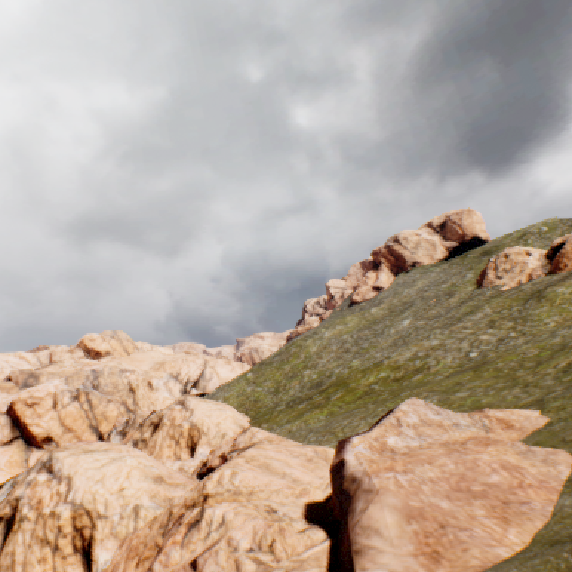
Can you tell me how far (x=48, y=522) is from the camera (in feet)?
65.0

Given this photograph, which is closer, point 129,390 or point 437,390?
point 437,390

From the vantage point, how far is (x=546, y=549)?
8.60 m

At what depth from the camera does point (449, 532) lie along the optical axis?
986 centimetres

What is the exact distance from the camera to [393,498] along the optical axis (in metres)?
10.6

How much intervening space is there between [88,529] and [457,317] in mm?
59875

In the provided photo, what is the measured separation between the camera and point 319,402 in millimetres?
53674

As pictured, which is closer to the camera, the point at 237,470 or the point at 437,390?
the point at 237,470

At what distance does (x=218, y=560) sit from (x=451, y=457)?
6.91m

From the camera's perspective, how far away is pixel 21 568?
757 inches

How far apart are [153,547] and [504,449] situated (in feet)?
38.8

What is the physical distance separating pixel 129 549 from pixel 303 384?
5876 cm

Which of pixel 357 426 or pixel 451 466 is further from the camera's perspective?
pixel 357 426

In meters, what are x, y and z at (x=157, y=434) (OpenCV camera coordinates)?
(-10.18, 11.53, 36.59)

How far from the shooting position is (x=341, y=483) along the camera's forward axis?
13690mm

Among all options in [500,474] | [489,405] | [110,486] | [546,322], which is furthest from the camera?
[546,322]

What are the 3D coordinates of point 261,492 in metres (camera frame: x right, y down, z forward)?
(-1.03, 7.34, 17.51)

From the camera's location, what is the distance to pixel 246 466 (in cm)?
1939

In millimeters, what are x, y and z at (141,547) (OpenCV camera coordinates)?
(-5329, 9396, 17197)

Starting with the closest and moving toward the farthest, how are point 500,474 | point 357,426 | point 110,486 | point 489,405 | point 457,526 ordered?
1. point 457,526
2. point 500,474
3. point 110,486
4. point 489,405
5. point 357,426

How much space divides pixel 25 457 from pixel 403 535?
7293 centimetres

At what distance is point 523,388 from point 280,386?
5242 centimetres

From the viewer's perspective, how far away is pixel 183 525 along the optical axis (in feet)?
49.7
